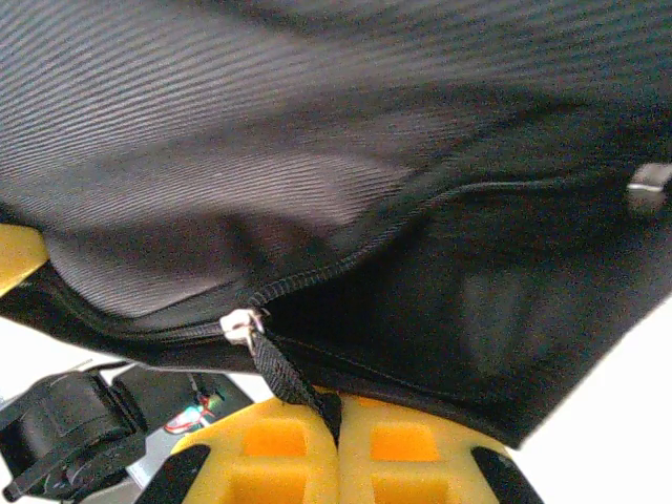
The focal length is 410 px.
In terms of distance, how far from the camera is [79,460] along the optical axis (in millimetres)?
303

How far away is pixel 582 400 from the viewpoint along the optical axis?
0.524 feet

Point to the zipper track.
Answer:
(347,263)

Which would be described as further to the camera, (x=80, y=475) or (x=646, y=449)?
(x=80, y=475)

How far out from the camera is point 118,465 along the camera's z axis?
333 millimetres

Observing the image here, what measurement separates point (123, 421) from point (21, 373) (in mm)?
365

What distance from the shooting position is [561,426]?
0.555ft

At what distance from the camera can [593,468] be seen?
16.6cm

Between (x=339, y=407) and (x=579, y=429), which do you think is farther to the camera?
(x=579, y=429)

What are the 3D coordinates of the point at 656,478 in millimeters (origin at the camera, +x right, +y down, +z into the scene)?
(119, 84, 152)

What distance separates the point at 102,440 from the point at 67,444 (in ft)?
0.077

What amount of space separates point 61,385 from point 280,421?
334mm

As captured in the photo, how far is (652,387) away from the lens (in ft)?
0.464

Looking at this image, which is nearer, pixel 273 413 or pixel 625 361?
pixel 273 413

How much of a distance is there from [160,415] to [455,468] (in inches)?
14.43

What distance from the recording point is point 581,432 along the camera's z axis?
0.164 m

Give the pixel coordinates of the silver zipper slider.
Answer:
[239, 326]

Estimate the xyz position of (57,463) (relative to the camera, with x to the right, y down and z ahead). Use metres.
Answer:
(-0.197, 0.150, 0.290)

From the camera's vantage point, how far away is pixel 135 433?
33.5cm
